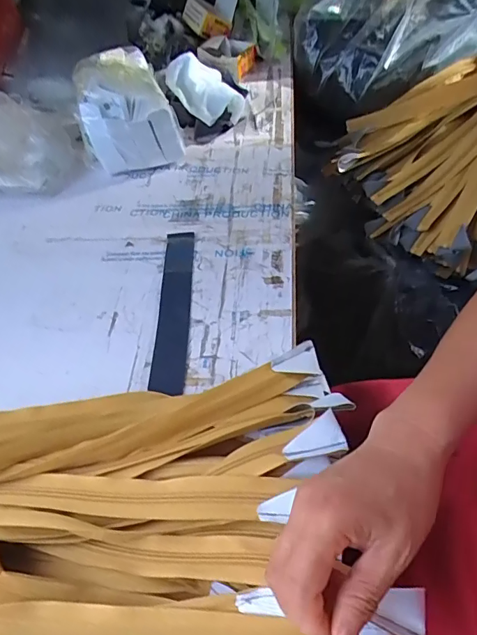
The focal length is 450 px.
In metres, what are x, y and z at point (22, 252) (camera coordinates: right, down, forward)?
(-0.302, -0.091, 0.635)

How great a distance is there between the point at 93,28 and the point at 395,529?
1.001 meters

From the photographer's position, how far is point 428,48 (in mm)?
832

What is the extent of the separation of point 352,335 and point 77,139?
59.3 centimetres

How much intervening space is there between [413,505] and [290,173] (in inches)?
21.02

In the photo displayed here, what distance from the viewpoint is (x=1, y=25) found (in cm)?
82.5

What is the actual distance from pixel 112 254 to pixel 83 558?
375mm

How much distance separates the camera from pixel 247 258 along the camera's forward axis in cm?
58.3

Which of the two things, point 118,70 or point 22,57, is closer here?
point 118,70

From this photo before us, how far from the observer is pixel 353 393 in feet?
1.739

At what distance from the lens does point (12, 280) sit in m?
0.609

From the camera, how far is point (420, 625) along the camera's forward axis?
11.31 inches

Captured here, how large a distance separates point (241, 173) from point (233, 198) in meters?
0.063

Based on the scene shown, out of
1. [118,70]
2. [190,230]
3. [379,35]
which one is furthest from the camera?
[379,35]

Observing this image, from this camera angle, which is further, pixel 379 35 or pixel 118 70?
pixel 379 35

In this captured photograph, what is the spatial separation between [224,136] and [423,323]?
0.466 m

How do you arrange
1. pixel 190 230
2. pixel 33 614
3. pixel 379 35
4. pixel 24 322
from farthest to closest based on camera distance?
pixel 379 35
pixel 190 230
pixel 24 322
pixel 33 614

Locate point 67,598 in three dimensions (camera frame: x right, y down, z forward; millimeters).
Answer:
(-130, 214, 345)

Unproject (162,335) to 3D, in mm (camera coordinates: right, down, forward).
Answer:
(-88, 21, 525)

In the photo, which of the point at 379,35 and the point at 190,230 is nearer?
the point at 190,230

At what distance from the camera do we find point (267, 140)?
726mm

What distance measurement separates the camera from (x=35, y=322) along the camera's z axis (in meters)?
0.560

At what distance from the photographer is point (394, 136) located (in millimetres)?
826
